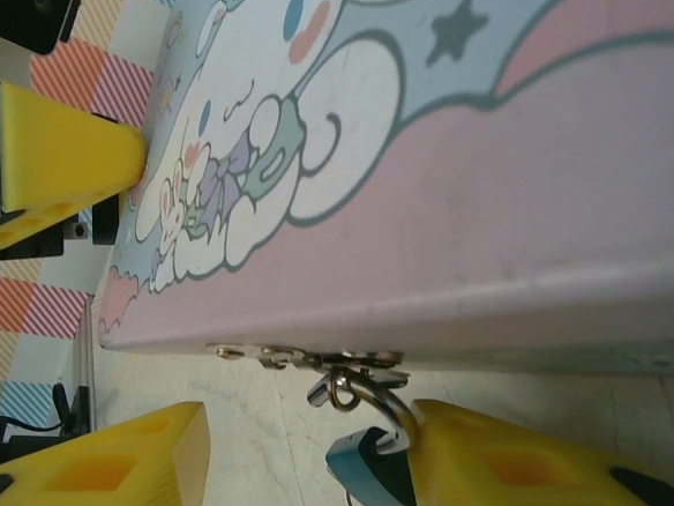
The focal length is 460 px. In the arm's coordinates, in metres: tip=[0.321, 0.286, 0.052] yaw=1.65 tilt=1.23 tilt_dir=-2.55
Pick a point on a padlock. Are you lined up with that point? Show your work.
Padlock: pixel (365, 473)
Going straight down, the gripper lands at: (335, 426)
Error right in the image ≈ 0.006 m
Error up in the image ≈ -0.009 m
Image right, in the arm's axes = (cos(yaw), sin(yaw)) = (cos(1.65), sin(1.65)) = (-0.079, 0.997)
Image up, in the arm's axes = (-sin(yaw), cos(yaw)) = (-0.997, -0.079)
Move = error right × image right + error up × image up = 0.006 × (-0.079, 0.997) + (-0.009) × (-0.997, -0.079) = (0.008, 0.007) m
New position = tip + move = (0.321, 0.286) + (0.008, 0.007) = (0.329, 0.293) m
Length of the move = √(0.008² + 0.007²) = 0.011 m
Lined up (within 0.02 m)? 0.011 < 0.02, so yes
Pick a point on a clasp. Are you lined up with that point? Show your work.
Clasp: pixel (282, 355)
Going straight down, the gripper lands at: (335, 426)
Error right in the image ≈ 0.023 m, after correcting for the viewing angle (in raw pixels, the point is left of the landing spot)
Error up in the image ≈ 0.005 m
Image right, in the arm's axes = (cos(yaw), sin(yaw)) = (cos(1.65), sin(1.65)) = (-0.079, 0.997)
Image up, in the arm's axes = (-sin(yaw), cos(yaw)) = (-0.997, -0.079)
Move = error right × image right + error up × image up = 0.023 × (-0.079, 0.997) + 0.005 × (-0.997, -0.079) = (-0.007, 0.023) m
New position = tip + move = (0.321, 0.286) + (-0.007, 0.023) = (0.314, 0.309) m
Length of the move = √((-0.007)² + 0.023²) = 0.024 m
Lined up (within 0.02 m)? 0.024 ≥ 0.02, so no
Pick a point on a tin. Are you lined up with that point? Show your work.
Tin: pixel (489, 147)
Going straight down, the gripper lands at: (335, 426)
Error right in the image ≈ 0.068 m
Error up in the image ≈ 0.007 m
Image right, in the arm's axes = (cos(yaw), sin(yaw)) = (cos(1.65), sin(1.65)) = (-0.079, 0.997)
Image up, in the arm's axes = (-sin(yaw), cos(yaw)) = (-0.997, -0.079)
Move = error right × image right + error up × image up = 0.068 × (-0.079, 0.997) + 0.007 × (-0.997, -0.079) = (-0.012, 0.067) m
New position = tip + move = (0.321, 0.286) + (-0.012, 0.067) = (0.309, 0.353) m
Length of the move = √((-0.012)² + 0.067²) = 0.068 m
Lined up (within 0.02 m)? 0.068 ≥ 0.02, so no
